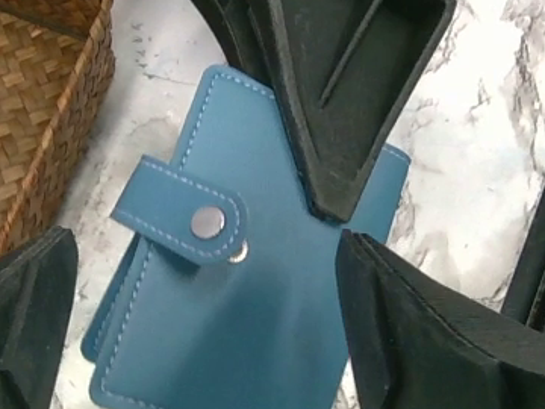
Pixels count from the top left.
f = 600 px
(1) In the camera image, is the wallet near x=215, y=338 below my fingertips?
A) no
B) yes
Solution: B
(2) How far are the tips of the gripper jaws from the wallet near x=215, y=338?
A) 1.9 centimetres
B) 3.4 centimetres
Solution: B
